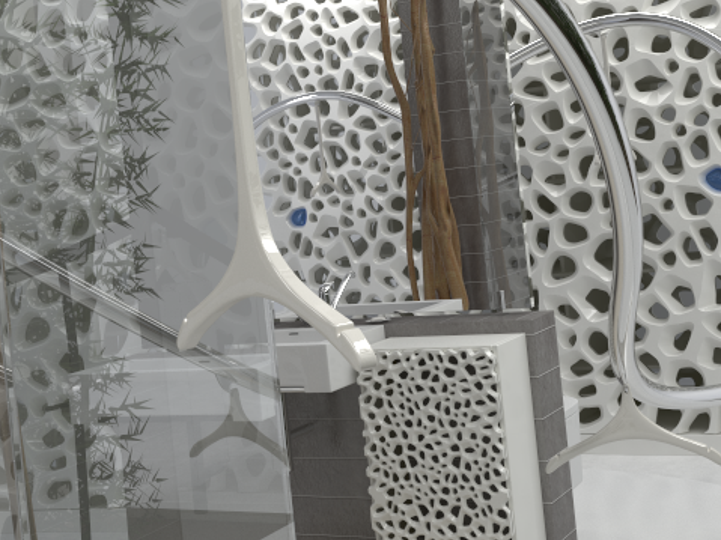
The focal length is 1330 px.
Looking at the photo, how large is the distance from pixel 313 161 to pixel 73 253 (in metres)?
2.39

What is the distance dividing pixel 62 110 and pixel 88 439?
57 cm

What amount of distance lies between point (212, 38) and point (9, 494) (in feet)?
3.35

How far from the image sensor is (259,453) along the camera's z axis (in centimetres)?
280

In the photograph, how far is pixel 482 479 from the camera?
4057mm

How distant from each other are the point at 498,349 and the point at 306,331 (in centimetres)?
79

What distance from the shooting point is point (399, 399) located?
13.6 ft

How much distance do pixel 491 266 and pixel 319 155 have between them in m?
0.74

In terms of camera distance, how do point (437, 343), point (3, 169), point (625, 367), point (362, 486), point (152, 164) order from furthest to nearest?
point (362, 486) > point (437, 343) > point (625, 367) > point (152, 164) > point (3, 169)

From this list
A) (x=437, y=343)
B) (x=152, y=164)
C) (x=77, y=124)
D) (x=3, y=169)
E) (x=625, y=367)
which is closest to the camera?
(x=3, y=169)

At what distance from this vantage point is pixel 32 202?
2230 millimetres

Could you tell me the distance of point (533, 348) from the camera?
4.21 m

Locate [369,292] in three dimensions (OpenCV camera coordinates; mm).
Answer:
(31, 76, 4608)

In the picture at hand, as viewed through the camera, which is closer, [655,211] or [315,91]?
[315,91]

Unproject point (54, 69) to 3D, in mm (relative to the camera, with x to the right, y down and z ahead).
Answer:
(-529, -346, 2291)

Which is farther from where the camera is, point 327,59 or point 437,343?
point 327,59

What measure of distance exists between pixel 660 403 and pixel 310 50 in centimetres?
184

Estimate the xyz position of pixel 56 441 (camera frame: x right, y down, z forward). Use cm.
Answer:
(-51, 29, 226)

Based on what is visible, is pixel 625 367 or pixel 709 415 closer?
pixel 625 367

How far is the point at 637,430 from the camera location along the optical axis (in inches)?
125

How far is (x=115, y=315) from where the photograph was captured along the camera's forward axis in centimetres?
241

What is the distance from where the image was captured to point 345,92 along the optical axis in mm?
4561

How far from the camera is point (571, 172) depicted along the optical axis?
21.5 feet
